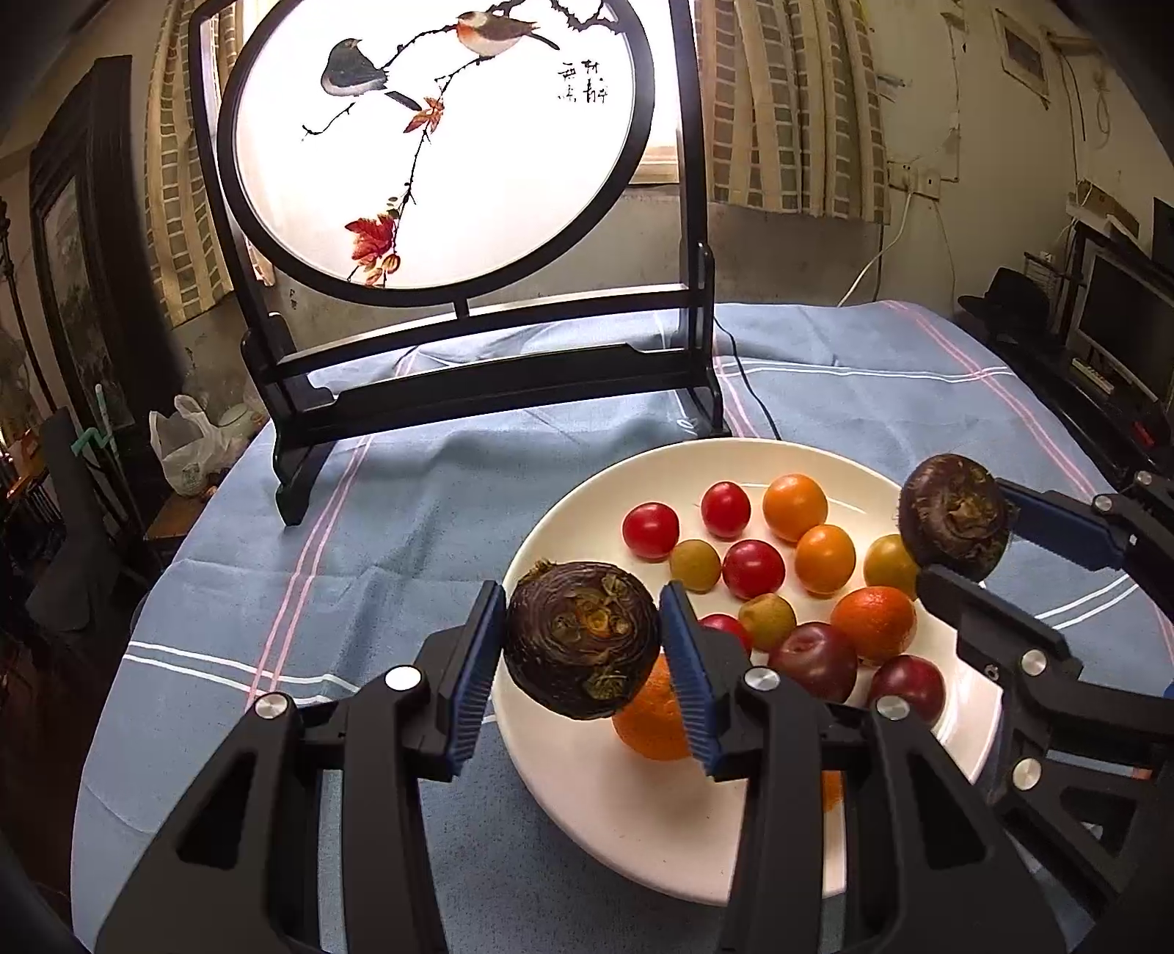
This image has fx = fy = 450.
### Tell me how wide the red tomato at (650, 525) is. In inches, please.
About 1.2 inches

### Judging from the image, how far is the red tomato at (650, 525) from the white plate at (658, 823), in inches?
About 5.8 inches

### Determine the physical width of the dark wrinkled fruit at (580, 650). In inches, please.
About 1.5 inches

